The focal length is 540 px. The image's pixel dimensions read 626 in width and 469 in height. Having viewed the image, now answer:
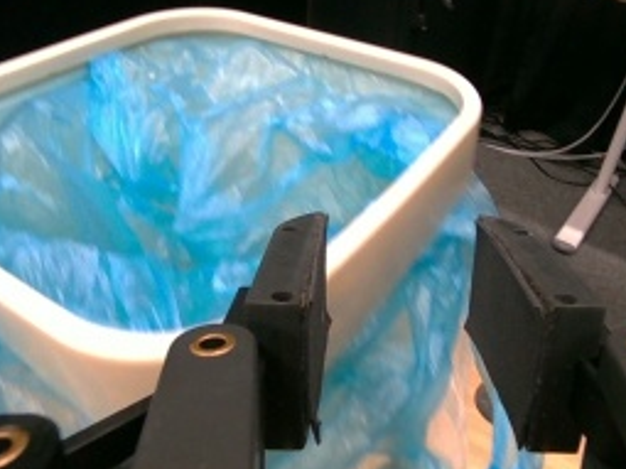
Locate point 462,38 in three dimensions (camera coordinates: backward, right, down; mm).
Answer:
(-1826, 529, -692)

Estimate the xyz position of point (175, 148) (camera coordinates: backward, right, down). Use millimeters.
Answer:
(-222, -56, -35)

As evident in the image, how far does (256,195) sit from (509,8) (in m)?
1.975

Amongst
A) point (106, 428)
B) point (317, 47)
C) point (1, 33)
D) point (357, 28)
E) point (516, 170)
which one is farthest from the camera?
point (516, 170)

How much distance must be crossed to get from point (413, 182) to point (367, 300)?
38mm

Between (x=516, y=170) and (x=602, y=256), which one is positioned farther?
(x=516, y=170)

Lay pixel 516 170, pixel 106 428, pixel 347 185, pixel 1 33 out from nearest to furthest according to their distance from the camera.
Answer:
pixel 106 428, pixel 347 185, pixel 1 33, pixel 516 170

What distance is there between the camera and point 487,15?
190.9cm

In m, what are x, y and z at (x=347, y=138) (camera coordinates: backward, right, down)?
(-0.201, 0.013, -0.036)

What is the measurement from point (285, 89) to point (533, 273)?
173mm

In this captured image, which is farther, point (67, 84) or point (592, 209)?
point (592, 209)

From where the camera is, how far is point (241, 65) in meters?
0.248

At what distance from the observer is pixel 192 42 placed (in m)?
0.259

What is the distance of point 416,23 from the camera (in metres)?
1.447

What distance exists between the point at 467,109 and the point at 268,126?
77mm

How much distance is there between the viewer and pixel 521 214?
1661 millimetres

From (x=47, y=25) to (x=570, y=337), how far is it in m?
1.479

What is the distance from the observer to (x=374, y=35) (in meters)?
1.478

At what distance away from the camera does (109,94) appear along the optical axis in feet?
0.762

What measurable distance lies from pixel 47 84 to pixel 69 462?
0.206 m

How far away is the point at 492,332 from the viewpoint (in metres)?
0.091

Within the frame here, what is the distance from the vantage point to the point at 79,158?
22.2cm

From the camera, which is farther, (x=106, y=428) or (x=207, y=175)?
(x=207, y=175)
